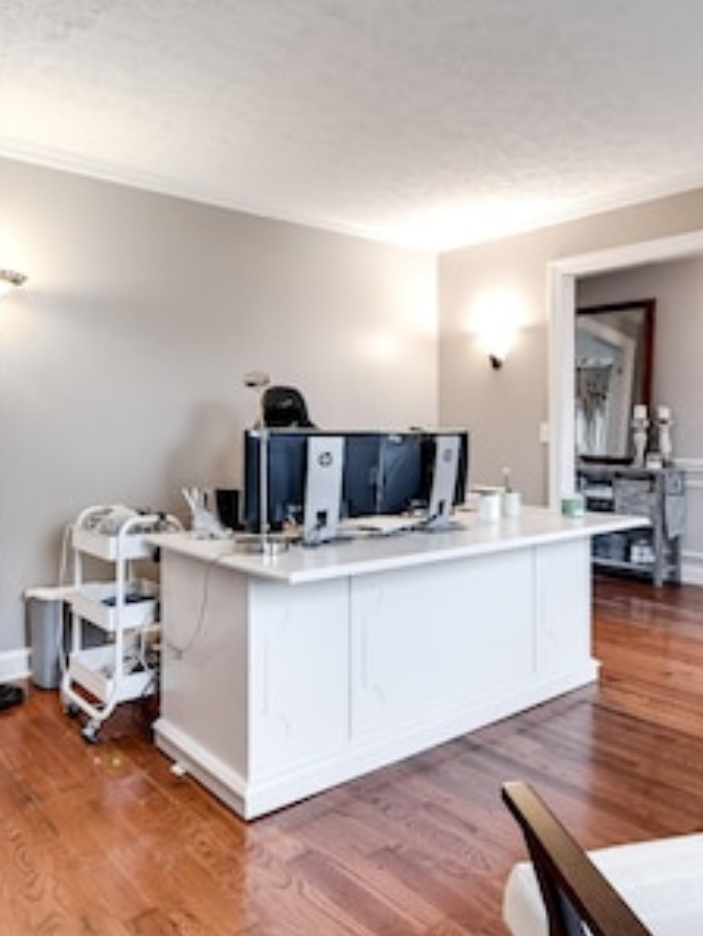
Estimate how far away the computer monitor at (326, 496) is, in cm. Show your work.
Endpoints: (326, 435), (321, 544)
True size ~ 39.6 cm
Apparent size = sqrt((326 - 321)**2 + (544 - 435)**2) = 109 px
Focal length ~ 730 px
Distance = focal length * true size / apparent size = 730 * 39.6 / 109 = 265.2 cm
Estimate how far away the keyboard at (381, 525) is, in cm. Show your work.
Endpoints: (340, 530), (421, 523)
True size ~ 35.4 cm
Apparent size = sqrt((421 - 340)**2 + (530 - 523)**2) = 81 px
Distance = focal length * true size / apparent size = 730 * 35.4 / 81 = 319.0 cm
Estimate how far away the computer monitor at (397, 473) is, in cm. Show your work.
Endpoints: (393, 432), (393, 515)
True size ~ 34.5 cm
Apparent size = 515 - 432 = 83 px
Distance = focal length * true size / apparent size = 730 * 34.5 / 83 = 303.4 cm
